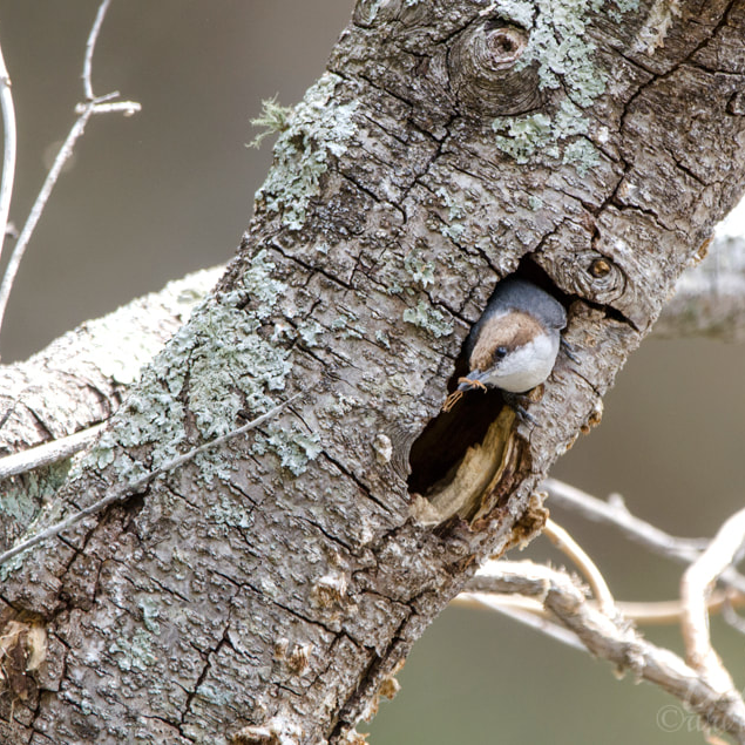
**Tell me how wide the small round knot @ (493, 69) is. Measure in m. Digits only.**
0.035

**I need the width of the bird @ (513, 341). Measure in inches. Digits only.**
1.3

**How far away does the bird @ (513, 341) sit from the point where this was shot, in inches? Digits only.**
15.8

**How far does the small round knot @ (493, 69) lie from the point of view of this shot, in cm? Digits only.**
38.1

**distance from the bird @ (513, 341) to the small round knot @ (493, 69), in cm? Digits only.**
9.5

